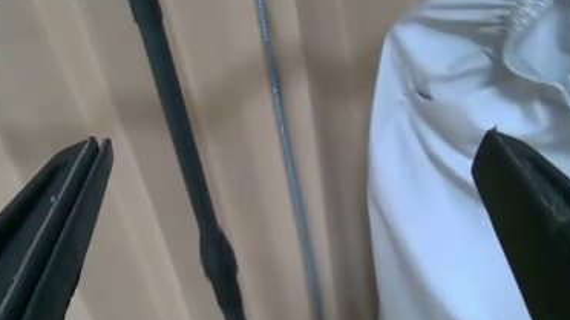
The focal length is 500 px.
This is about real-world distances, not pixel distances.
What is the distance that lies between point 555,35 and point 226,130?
372 mm

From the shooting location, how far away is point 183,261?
0.755m

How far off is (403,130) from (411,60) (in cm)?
9.3

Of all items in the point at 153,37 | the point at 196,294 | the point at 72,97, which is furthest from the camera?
the point at 196,294

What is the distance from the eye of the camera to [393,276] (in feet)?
2.336

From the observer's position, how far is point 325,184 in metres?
0.741

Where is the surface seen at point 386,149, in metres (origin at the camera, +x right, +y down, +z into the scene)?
(0.125, -0.014, 0.633)

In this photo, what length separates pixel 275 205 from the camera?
2.364 ft

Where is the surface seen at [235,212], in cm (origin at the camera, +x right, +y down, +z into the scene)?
(-7.3, 7.4, 71.2)

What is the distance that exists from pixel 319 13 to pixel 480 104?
0.672 feet

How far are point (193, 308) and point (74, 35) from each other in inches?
18.74

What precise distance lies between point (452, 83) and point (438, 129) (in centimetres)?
6.7

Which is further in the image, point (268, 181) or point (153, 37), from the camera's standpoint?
point (268, 181)

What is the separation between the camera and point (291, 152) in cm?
68.7

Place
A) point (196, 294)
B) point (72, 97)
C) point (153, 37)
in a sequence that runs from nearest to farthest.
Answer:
point (153, 37) → point (72, 97) → point (196, 294)

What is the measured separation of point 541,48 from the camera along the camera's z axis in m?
0.486

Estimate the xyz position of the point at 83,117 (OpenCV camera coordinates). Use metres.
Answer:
(-0.247, -0.053, 0.595)

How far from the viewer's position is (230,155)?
2.164 ft

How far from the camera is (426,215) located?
2.097 feet

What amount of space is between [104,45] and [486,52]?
1.348 feet

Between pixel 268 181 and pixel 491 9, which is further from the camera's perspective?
pixel 268 181

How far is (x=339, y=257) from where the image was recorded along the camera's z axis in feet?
2.708

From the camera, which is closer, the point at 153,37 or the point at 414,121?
the point at 153,37
